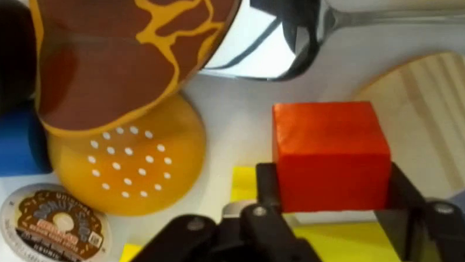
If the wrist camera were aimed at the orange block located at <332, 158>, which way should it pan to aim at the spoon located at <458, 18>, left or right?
Right.

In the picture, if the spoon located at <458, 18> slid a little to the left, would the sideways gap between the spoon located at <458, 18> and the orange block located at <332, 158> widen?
No.

